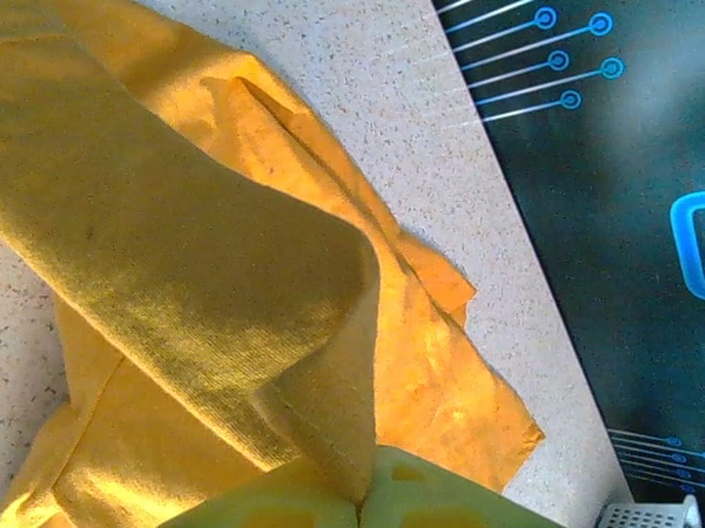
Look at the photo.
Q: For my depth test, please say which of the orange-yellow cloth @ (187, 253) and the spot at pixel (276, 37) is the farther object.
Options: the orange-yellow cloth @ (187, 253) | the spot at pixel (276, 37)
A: the spot at pixel (276, 37)
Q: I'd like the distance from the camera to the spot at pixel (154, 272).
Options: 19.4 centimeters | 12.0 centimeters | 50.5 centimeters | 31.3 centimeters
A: 12.0 centimeters
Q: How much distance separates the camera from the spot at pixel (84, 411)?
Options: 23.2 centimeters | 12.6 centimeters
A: 23.2 centimeters
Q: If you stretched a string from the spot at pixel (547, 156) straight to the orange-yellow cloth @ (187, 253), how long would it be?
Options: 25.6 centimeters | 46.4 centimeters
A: 46.4 centimeters
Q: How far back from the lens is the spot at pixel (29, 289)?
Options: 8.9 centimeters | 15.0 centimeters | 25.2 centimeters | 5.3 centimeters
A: 25.2 centimeters
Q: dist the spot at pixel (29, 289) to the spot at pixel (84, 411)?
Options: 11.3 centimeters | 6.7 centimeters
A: 6.7 centimeters
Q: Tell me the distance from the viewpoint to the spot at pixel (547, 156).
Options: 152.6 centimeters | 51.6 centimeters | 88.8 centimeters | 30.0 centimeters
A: 51.6 centimeters
